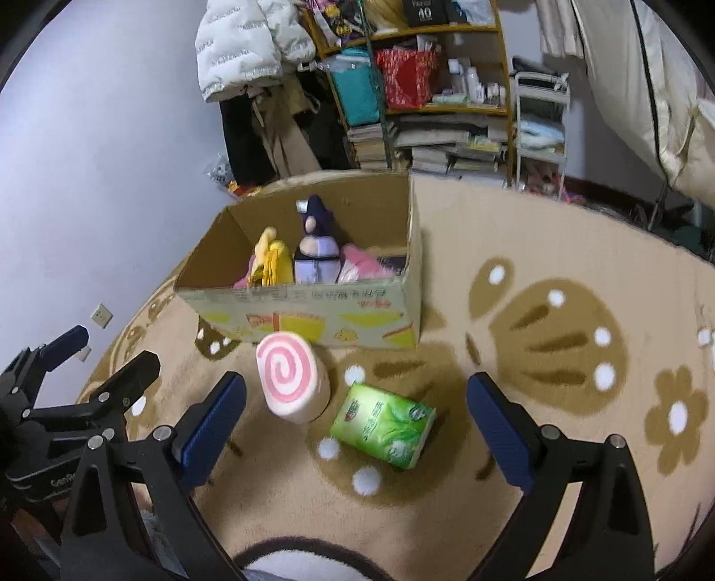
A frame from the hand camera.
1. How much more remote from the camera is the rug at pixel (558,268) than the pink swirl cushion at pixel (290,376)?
0.045 m
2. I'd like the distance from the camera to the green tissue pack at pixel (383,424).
0.198 m
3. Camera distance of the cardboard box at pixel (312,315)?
0.234 m
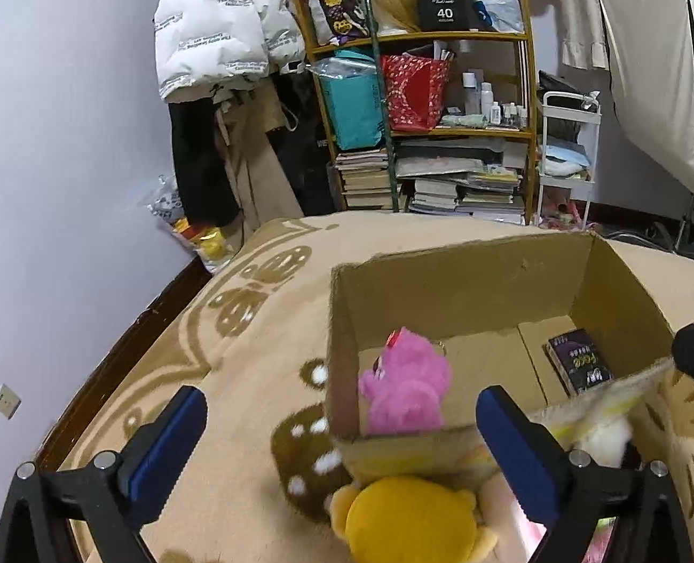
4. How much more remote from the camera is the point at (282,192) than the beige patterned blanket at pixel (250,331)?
0.742 m
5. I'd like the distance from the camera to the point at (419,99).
0.890 m
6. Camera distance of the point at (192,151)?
0.897 m
